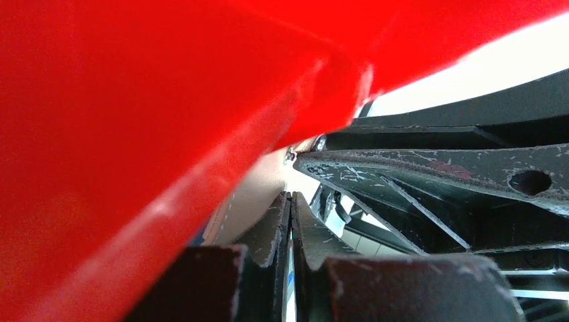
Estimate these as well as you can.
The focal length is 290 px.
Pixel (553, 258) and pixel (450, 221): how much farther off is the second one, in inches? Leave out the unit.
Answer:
0.8
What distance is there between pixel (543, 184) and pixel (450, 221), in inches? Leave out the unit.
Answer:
1.5
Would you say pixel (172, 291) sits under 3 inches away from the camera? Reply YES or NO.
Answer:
YES
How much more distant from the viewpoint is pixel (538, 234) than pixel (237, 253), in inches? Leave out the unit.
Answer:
2.4
